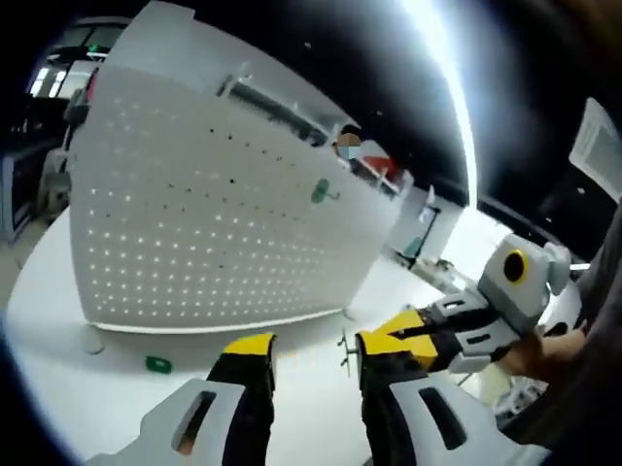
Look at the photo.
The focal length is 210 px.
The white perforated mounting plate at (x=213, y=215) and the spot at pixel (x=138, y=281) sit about 6.0 inches from each other.
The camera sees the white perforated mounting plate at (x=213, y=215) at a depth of 9.9 inches.
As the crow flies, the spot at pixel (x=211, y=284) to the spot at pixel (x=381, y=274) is 47.2 inches.
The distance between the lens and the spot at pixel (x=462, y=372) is 3.7 inches.
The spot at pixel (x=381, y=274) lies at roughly 51.7 inches from the camera.
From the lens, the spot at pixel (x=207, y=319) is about 12.7 inches away.
